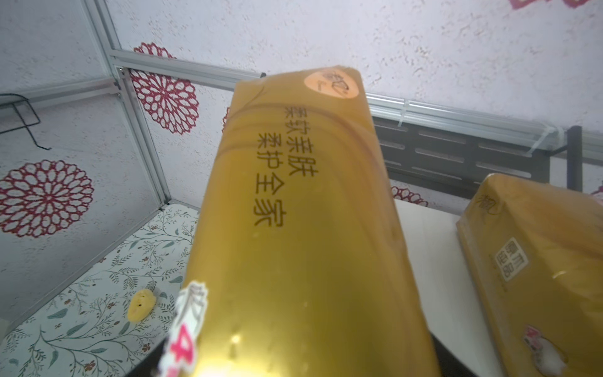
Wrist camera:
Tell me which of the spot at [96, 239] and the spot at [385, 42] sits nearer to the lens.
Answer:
The spot at [385, 42], by the look of it.
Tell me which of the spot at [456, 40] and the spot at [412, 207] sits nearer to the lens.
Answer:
The spot at [412, 207], by the look of it.
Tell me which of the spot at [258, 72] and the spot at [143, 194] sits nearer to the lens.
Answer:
The spot at [258, 72], by the look of it.
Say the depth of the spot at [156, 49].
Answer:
The camera is 19.4in from the spot at [156, 49].
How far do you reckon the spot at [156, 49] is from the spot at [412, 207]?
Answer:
Close to 24.3in.
